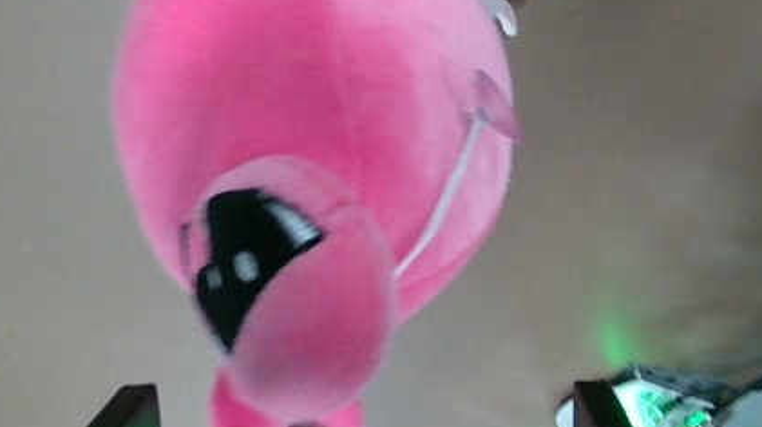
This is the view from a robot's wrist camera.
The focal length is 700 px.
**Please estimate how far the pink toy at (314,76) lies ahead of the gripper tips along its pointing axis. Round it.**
0.11 metres

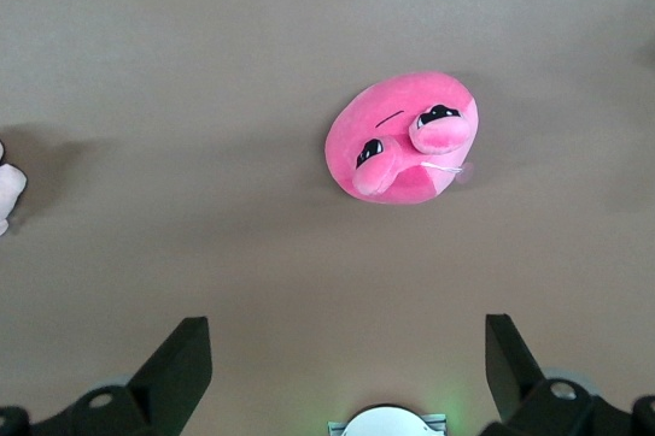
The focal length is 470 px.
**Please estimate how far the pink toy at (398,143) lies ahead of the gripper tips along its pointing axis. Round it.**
0.31 metres

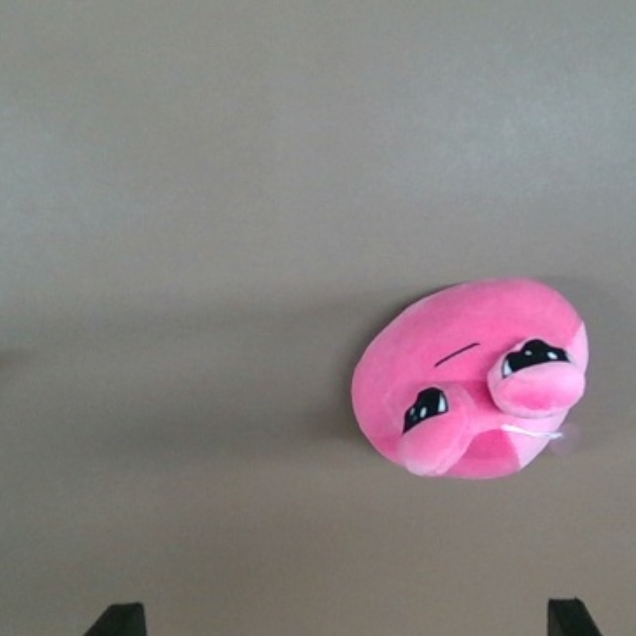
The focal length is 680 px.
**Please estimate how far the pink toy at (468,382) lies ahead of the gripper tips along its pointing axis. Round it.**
0.29 metres

